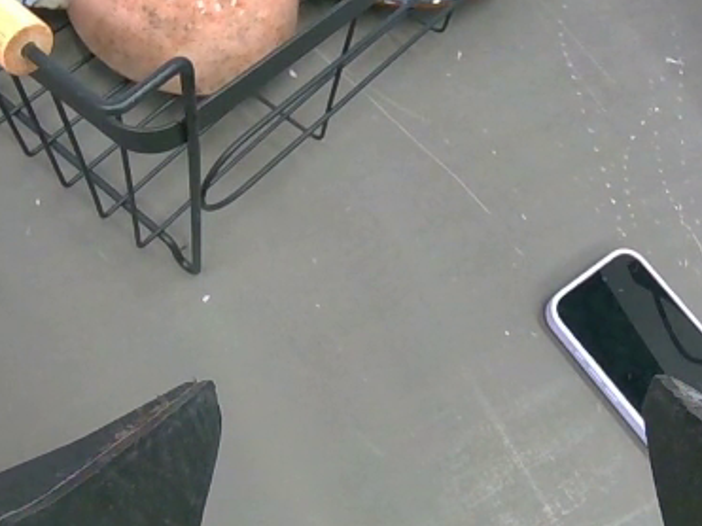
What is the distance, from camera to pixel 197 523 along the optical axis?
0.14m

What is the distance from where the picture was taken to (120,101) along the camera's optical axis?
0.738ft

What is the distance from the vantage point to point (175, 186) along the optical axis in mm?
434

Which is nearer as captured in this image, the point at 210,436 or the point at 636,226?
the point at 210,436

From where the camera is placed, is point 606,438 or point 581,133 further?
point 581,133

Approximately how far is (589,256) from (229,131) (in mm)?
230

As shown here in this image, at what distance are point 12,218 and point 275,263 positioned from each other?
0.461ft

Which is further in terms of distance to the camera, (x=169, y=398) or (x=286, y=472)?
(x=286, y=472)

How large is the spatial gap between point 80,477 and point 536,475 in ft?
1.08

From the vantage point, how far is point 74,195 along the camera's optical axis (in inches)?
16.69

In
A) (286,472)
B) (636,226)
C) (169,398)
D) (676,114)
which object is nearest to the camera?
(169,398)

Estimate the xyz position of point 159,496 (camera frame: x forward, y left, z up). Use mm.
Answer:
(120, 31, -38)

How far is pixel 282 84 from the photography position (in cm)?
47.1

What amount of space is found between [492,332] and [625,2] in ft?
0.95

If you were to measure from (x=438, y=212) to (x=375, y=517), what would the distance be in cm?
18.1

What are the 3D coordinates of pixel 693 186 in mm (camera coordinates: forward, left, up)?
(477, -229, 52)

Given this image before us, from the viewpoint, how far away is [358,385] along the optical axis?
0.40 m

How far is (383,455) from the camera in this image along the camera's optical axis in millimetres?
382

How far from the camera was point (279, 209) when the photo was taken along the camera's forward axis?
1.427 ft

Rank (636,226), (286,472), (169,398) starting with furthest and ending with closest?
1. (636,226)
2. (286,472)
3. (169,398)

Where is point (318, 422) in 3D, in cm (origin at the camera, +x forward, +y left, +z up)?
(38.5, 1.6, -8.4)

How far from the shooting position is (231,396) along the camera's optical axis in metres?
0.39

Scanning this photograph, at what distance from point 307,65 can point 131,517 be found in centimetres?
40.2
